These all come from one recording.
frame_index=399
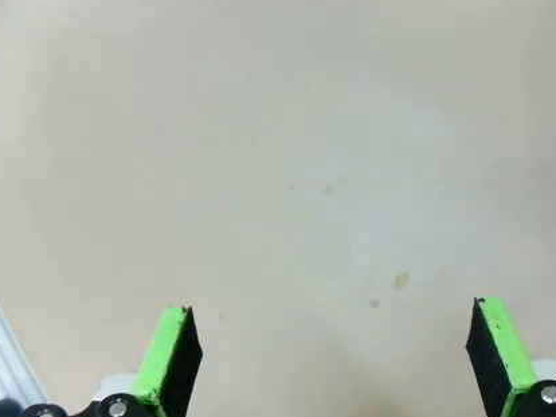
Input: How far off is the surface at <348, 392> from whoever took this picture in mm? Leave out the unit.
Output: 304
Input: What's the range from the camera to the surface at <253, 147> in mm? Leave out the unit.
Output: 357
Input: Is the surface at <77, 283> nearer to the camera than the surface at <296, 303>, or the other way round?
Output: surface at <296, 303>
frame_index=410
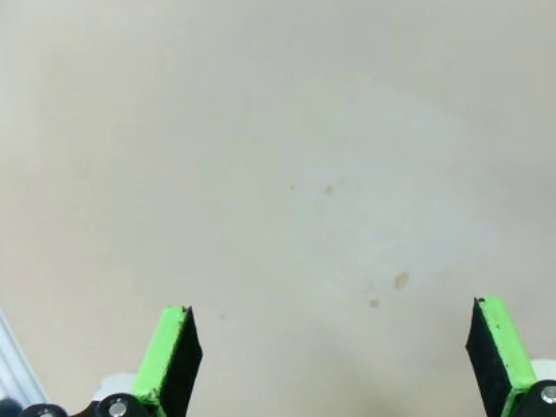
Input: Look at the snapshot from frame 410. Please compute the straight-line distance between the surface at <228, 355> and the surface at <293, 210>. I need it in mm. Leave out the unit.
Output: 112
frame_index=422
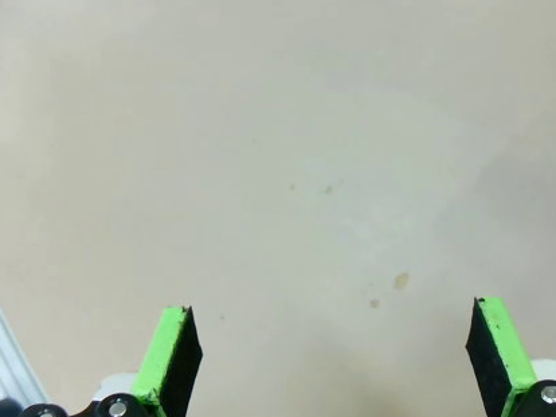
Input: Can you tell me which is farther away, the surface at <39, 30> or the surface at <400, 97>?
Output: surface at <39, 30>
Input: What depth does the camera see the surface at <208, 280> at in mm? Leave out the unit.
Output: 348
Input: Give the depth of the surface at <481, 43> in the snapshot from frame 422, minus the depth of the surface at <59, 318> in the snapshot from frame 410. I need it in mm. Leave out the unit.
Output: -67
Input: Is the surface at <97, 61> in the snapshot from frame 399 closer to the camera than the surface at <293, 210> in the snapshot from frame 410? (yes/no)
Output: No.
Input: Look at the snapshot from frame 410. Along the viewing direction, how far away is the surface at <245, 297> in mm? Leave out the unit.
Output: 337
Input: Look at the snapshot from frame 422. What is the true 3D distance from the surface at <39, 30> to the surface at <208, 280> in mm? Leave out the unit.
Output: 342
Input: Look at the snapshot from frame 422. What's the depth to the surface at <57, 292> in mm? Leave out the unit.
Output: 390
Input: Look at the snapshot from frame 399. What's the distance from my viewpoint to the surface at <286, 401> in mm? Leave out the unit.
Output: 315
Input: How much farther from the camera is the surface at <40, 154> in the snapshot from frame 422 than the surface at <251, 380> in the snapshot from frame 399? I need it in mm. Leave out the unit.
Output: 100
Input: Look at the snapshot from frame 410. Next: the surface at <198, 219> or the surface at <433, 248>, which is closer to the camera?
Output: surface at <433, 248>
